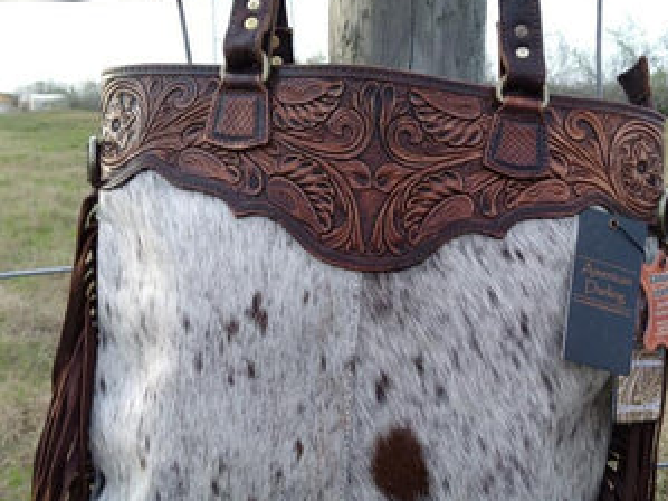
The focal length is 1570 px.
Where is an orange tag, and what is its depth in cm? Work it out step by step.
Pixel: (664, 303)
Opposite edges: (664, 251), (666, 347)
Apparent size = √((666 − 664)² + (347 − 251)²) = 96 px
True size ≈ 6.3 cm
Depth = focal length × true size / apparent size = 1570 × 6.3 / 96 = 103.0 cm
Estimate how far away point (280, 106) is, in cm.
99.0
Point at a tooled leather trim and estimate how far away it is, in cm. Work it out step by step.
Pixel: (383, 157)
Opposite edges: (101, 139), (660, 175)
Apparent size = √((660 − 101)² + (175 − 139)²) = 560 px
True size ≈ 35.4 cm
Depth = focal length × true size / apparent size = 1570 × 35.4 / 560 = 99.2 cm
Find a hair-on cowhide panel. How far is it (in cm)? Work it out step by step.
Pixel: (336, 435)
Opposite edges: (99, 381), (595, 497)
Apparent size = √((595 − 99)² + (497 − 381)²) = 509 px
True size ≈ 32.7 cm
Depth = focal length × true size / apparent size = 1570 × 32.7 / 509 = 100.9 cm
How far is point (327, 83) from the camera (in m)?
0.98
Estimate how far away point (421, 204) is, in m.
0.99
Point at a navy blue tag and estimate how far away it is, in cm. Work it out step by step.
Pixel: (606, 291)
Opposite edges: (599, 367), (611, 213)
Apparent size = √((611 − 599)² + (367 − 213)²) = 154 px
True size ≈ 9.9 cm
Depth = focal length × true size / apparent size = 1570 × 9.9 / 154 = 100.9 cm
